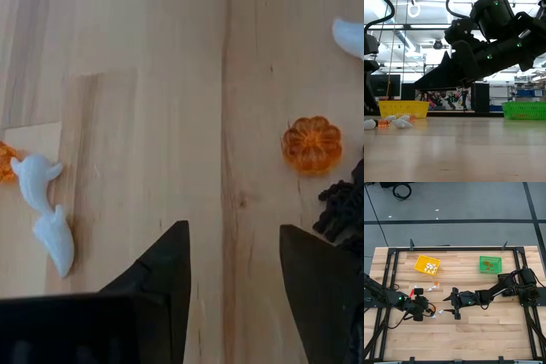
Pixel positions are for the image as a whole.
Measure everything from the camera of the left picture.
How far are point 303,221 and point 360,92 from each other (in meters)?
0.059

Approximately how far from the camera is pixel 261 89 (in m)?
0.146

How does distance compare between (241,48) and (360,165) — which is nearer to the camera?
(360,165)

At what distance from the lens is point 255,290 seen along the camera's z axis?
0.423ft

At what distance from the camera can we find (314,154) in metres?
0.123

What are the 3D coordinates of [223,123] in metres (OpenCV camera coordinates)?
(0.020, -0.027, 0.150)

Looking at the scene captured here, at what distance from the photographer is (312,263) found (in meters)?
0.078

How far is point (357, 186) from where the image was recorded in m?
0.113

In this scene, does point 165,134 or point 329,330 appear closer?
point 329,330

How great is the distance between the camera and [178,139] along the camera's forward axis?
0.158 m

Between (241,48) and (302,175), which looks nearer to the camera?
(302,175)

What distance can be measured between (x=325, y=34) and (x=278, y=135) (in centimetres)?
5.1

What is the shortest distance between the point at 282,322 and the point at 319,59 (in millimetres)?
112

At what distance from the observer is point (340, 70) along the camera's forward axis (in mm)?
133

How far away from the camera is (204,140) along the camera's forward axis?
15.2 cm

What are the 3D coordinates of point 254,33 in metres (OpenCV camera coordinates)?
(0.035, -0.071, 0.154)
